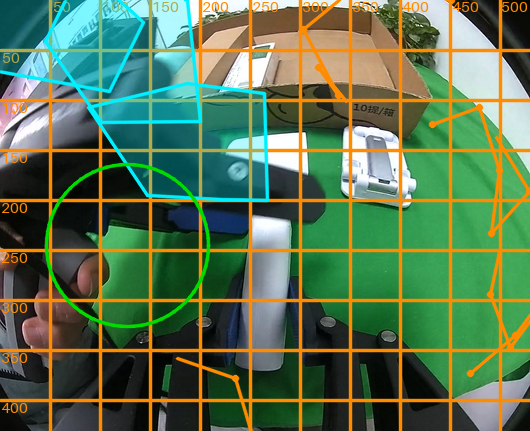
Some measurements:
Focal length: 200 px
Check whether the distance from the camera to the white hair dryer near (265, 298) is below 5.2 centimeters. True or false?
False
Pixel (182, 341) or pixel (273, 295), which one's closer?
Pixel (182, 341)
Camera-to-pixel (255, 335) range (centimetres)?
9.5 centimeters
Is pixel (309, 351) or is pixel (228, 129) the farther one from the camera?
Pixel (228, 129)
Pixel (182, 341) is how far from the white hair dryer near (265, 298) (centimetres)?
4.9 centimeters
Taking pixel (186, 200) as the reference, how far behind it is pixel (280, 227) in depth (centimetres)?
5.6 centimeters
